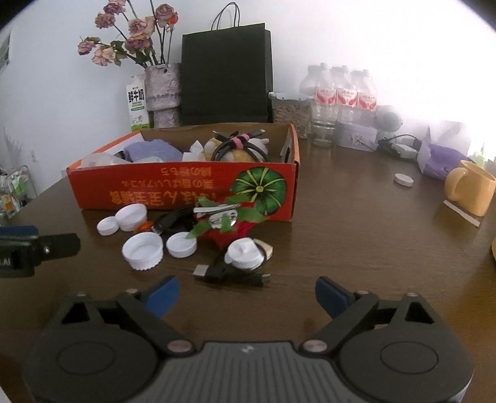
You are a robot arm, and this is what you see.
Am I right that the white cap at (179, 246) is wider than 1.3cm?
yes
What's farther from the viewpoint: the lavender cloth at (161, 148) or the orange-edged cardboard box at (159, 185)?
lavender cloth
